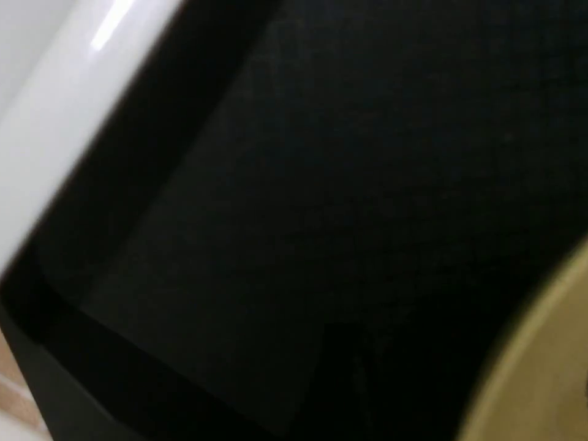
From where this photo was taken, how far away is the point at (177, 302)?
I'd say 197 mm.
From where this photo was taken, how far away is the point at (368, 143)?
I'd say 196 mm.
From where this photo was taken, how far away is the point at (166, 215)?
I'd say 191 mm.
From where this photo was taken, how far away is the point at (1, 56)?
I'd say 175 mm.
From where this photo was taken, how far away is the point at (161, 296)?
I'd say 196 mm.
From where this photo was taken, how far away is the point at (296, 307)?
I'd say 203 mm.
